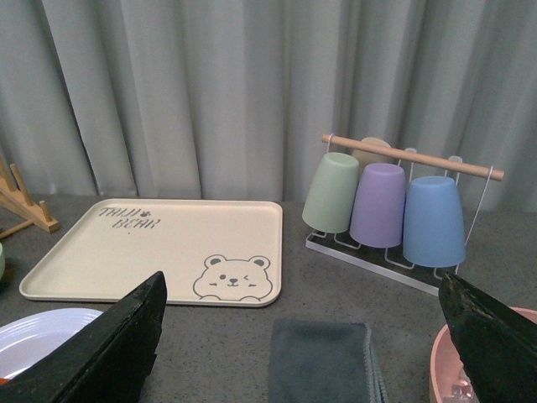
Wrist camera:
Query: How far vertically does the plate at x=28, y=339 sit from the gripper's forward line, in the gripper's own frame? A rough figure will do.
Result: down by 258 millimeters
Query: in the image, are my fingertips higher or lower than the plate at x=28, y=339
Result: higher
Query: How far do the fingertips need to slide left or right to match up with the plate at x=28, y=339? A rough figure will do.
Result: left by 288 millimeters
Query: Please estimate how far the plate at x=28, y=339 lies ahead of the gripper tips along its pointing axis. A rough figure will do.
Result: 179 millimeters
